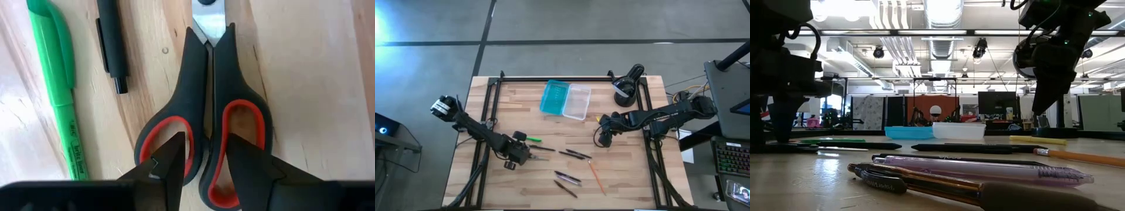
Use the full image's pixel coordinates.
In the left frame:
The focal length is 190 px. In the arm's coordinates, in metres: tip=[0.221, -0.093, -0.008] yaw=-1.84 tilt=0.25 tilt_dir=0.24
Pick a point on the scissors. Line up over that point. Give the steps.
Scissors: at (214, 105)
Going straight down, the gripper lands at: (206, 140)
Gap right in the image ≈ 0.004 m
Gap up in the image ≈ 0.022 m
Image right, in the arm's axes = (cos(yaw), sin(yaw)) = (cos(-1.84), sin(-1.84)) = (-0.266, -0.964)
Image up, in the arm's axes = (-sin(yaw), cos(yaw)) = (0.964, -0.266)
Move = gap right × image right + gap up × image up = 0.004 × (-0.266, -0.964) + 0.022 × (0.964, -0.266) = (0.020, -0.010) m
Target = tip + move = (0.221, -0.093) + (0.020, -0.010) = (0.241, -0.103) m
Distance to move = √(0.020² + (-0.010)²) = 0.022 m
Lined up to begin with (within 0.02 m)? 0.022 ≥ 0.02, so no
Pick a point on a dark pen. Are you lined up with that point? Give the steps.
Dark pen: at (111, 47)
Going straight down, the gripper lands at: (206, 140)
Gap right in the image ≈ -0.048 m
Gap up in the image ≈ 0.052 m
Image right, in the arm's axes = (cos(yaw), sin(yaw)) = (cos(-1.84), sin(-1.84)) = (-0.266, -0.964)
Image up, in the arm's axes = (-sin(yaw), cos(yaw)) = (0.964, -0.266)
Move = gap right × image right + gap up × image up = -0.048 × (-0.266, -0.964) + 0.052 × (0.964, -0.266) = (0.063, 0.032) m
Target = tip + move = (0.221, -0.093) + (0.063, 0.032) = (0.284, -0.061) m
Distance to move = √(0.063² + 0.032²) = 0.071 m
Lined up (within 0.02 m)? 0.071 ≥ 0.02, so no
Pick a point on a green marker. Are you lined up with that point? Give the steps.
Green marker: at (55, 87)
Going straight down, the gripper lands at: (206, 140)
Gap right in the image ≈ -0.081 m
Gap up in the image ≈ 0.032 m
Image right, in the arm's axes = (cos(yaw), sin(yaw)) = (cos(-1.84), sin(-1.84)) = (-0.266, -0.964)
Image up, in the arm's axes = (-sin(yaw), cos(yaw)) = (0.964, -0.266)
Move = gap right × image right + gap up × image up = -0.081 × (-0.266, -0.964) + 0.032 × (0.964, -0.266) = (0.052, 0.070) m
Target = tip + move = (0.221, -0.093) + (0.052, 0.070) = (0.273, -0.023) m
Distance to move = √(0.052² + 0.070²) = 0.087 m
Lined up (within 0.02 m)? 0.087 ≥ 0.02, so no
